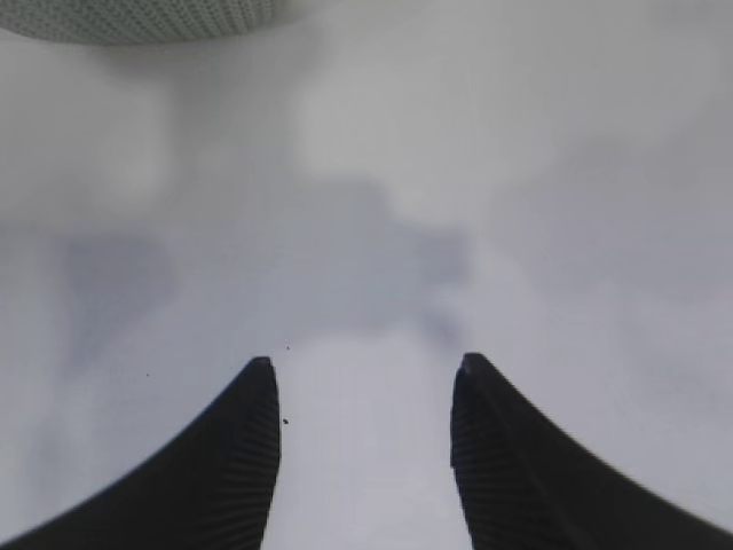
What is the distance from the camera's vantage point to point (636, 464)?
228 mm

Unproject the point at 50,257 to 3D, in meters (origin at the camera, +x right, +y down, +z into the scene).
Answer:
(-0.128, 0.002, 0.229)

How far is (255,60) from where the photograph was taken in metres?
0.241

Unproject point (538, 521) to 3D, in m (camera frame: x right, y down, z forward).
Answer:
(0.021, 0.033, 0.069)

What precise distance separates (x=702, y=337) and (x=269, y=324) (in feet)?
0.586

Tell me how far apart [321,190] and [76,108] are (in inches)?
4.22

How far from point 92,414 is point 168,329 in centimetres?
4.3

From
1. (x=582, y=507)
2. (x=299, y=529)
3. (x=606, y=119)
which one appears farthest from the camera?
(x=606, y=119)

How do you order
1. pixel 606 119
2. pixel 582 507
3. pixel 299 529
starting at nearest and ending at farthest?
pixel 582 507 → pixel 299 529 → pixel 606 119

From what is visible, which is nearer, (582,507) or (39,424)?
(582,507)

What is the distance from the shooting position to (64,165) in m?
0.233

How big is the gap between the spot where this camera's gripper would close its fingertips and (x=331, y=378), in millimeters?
110

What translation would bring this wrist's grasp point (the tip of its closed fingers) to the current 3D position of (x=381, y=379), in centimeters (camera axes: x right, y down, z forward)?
(0.7, 2.6, 10.7)

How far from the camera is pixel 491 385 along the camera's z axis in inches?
3.96

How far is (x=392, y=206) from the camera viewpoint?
9.29 inches

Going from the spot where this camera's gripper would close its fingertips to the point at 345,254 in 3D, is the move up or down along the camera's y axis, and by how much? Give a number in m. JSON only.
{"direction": "up", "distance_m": 0.025}

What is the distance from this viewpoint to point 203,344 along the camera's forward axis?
0.227 metres

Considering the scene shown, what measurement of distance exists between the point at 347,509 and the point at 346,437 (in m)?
0.027

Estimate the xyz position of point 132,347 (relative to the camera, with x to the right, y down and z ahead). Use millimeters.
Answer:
(-94, 38, 226)

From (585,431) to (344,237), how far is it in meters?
0.126

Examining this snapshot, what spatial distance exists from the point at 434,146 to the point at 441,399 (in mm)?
105

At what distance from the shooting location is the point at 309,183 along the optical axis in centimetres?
23.6

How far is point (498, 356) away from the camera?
0.757 feet

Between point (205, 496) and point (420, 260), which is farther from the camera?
point (420, 260)

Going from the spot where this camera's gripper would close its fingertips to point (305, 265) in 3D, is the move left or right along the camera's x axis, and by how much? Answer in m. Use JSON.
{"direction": "left", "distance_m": 0.025}

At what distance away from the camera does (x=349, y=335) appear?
230 millimetres
